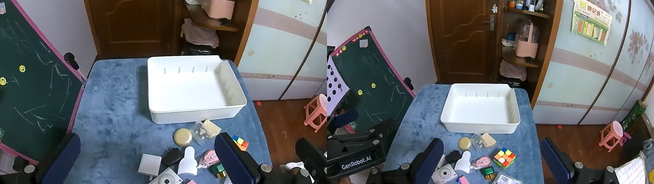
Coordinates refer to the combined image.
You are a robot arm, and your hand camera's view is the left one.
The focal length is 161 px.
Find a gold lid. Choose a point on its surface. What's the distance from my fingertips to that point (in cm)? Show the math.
Where the fingertips would meet: pixel (145, 130), depth: about 13.1 cm
Gold lid: pixel (183, 136), depth: about 44.3 cm
Ahead = object depth - fingertip depth = 44.3 - 13.1 = 31.2 cm
Right of the fingertips: about 10.7 cm
Down from the fingertips: about 10.5 cm
Total distance = sqrt(ahead^2 + right^2 + down^2) = sqrt(31.2^2 + 10.7^2 + 10.5^2) = 34.6 cm
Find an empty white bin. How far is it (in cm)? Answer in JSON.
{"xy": [193, 90], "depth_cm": 57.7}
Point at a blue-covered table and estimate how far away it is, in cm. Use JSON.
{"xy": [114, 111], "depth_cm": 53.6}
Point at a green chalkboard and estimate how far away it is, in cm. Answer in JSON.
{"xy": [11, 75], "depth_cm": 42.0}
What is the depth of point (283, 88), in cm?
112.7
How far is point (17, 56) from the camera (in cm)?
45.1
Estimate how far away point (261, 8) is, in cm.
65.9
